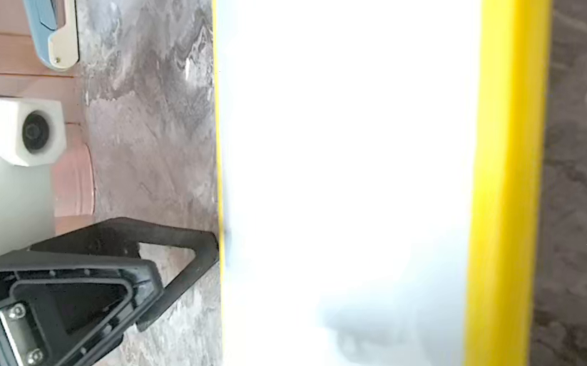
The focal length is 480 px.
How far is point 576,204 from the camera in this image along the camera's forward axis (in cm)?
9.8

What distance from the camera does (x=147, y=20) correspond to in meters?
0.37

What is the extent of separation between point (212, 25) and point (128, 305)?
13.6 cm

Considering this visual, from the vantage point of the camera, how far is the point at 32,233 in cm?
25.1

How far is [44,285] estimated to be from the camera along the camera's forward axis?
0.732 feet

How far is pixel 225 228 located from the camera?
260mm

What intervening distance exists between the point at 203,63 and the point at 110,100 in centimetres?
28.2

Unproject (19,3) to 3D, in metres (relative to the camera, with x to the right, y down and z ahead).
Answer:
(-0.388, -0.238, 0.716)

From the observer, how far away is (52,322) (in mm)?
221

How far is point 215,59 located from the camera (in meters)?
0.25

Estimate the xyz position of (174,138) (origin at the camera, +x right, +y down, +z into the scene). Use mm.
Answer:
(-82, -28, 340)

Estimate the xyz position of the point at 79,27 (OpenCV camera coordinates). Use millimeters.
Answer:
(-272, -185, 638)

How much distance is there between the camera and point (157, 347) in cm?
42.7

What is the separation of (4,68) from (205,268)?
0.59 metres

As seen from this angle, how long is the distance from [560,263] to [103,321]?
0.20 m

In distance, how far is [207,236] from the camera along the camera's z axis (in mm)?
270
